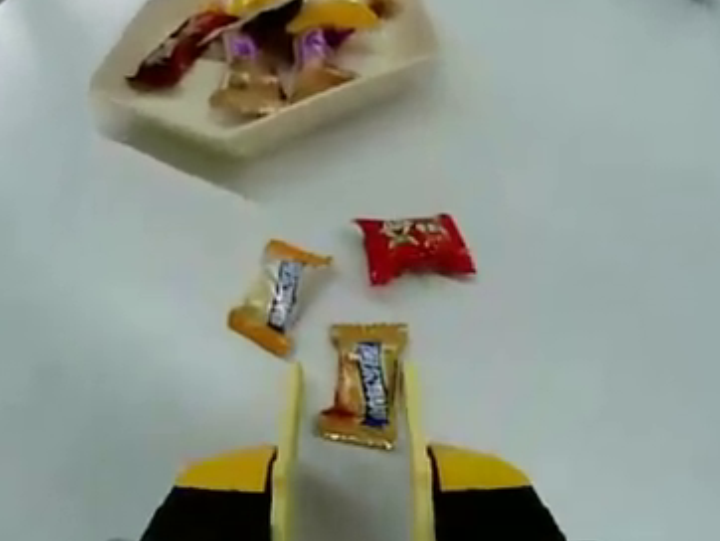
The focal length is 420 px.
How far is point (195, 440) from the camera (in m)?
0.13
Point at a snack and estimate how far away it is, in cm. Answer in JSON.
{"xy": [269, 309], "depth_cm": 15.1}
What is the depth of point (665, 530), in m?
0.10
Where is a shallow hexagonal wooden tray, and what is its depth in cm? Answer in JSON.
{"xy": [374, 54], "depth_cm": 23.2}
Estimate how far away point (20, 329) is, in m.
0.15
